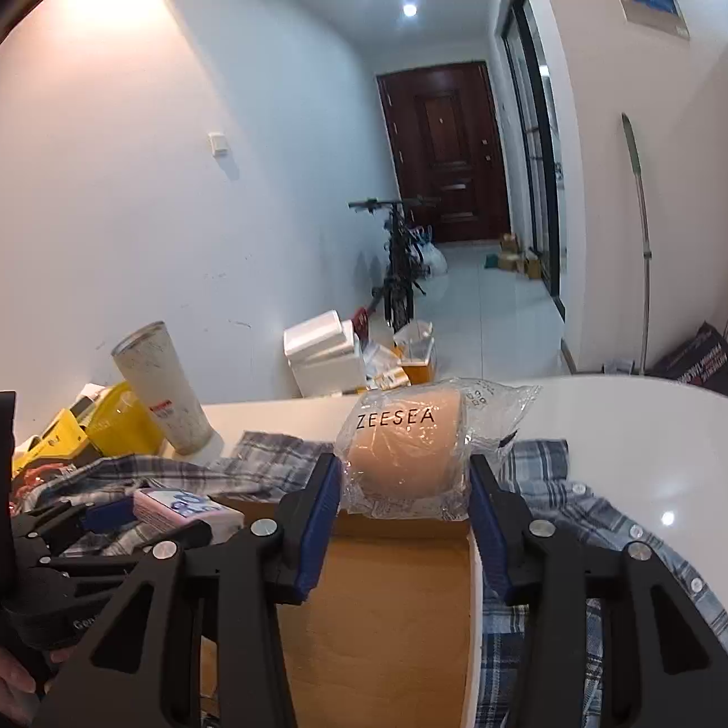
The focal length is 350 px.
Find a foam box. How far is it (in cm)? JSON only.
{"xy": [323, 353], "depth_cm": 134.3}
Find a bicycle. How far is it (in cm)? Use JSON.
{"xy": [400, 264], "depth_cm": 230.3}
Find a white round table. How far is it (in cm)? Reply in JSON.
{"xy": [679, 447], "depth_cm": 26.4}
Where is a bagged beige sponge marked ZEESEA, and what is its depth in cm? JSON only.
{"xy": [404, 447], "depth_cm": 11.9}
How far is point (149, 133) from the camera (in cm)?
61.5
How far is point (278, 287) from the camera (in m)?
1.386
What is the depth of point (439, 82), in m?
2.714
